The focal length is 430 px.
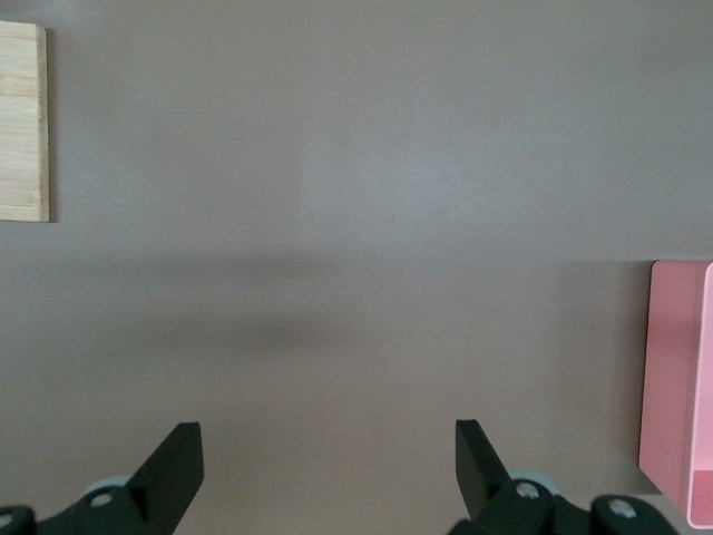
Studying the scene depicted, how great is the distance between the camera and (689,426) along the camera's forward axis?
0.498 meters

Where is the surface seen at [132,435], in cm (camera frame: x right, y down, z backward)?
(-31.3, 22.9, -59.0)

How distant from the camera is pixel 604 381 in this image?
1.927 ft

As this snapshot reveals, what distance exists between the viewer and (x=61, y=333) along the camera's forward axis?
1.881 ft

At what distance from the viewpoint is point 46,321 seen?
57.1 centimetres

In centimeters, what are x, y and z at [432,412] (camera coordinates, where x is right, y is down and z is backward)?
(10.1, 19.7, -59.0)

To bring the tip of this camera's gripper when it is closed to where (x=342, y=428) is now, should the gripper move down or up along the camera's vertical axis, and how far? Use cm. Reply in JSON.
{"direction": "down", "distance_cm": 15.9}

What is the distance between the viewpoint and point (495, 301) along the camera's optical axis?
0.574m

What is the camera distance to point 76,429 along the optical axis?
58.8 centimetres

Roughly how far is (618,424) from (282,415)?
1.530 ft

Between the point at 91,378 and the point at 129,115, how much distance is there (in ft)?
1.159

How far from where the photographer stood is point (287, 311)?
57.3 centimetres

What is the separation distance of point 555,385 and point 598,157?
30.8 centimetres

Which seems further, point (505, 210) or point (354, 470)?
point (354, 470)

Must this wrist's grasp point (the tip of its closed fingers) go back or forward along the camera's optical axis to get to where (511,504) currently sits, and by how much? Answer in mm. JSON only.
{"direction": "back", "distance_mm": 65}

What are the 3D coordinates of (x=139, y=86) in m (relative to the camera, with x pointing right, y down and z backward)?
(-0.277, -0.231, -0.540)

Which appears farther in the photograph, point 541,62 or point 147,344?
point 147,344

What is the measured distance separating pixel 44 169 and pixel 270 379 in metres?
0.393

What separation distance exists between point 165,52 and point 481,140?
414 mm

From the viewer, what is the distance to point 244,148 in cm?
54.9

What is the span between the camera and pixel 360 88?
1.779ft

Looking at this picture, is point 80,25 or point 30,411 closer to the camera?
point 80,25

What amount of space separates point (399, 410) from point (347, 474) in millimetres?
117

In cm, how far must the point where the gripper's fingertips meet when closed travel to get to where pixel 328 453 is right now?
47.4

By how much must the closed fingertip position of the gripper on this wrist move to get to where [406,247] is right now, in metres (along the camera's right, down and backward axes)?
(0.072, -0.088, -0.401)
